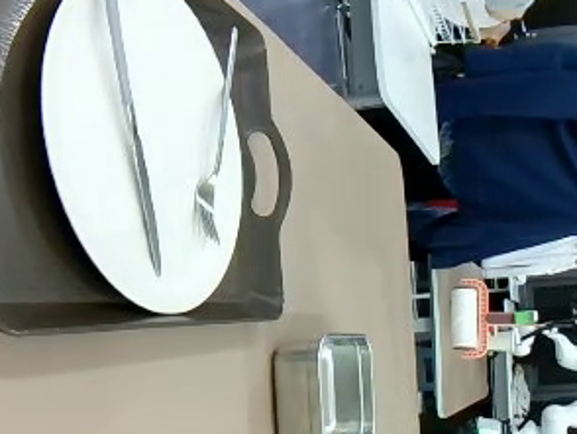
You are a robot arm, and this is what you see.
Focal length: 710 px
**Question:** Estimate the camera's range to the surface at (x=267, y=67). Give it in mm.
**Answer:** about 710 millimeters

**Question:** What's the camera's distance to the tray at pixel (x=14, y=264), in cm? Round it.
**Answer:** about 39 centimeters

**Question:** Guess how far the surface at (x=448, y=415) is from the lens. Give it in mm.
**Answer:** about 2204 millimeters

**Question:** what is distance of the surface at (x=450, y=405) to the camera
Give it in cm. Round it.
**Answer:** about 227 centimeters

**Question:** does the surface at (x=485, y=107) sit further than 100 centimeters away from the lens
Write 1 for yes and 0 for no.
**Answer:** 1

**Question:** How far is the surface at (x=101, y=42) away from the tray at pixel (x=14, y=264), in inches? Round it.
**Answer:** about 7 inches

